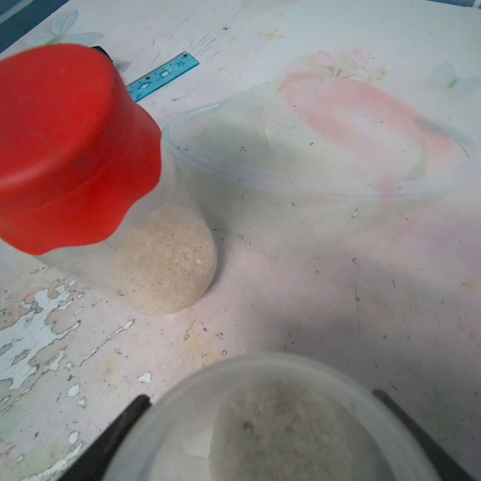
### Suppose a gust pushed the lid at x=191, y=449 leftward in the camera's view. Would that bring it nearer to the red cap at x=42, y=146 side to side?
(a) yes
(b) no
(a)

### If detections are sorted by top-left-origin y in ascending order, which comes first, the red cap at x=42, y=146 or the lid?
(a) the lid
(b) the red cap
(b)

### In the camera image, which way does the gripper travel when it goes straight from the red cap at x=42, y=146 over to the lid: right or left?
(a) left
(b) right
(b)

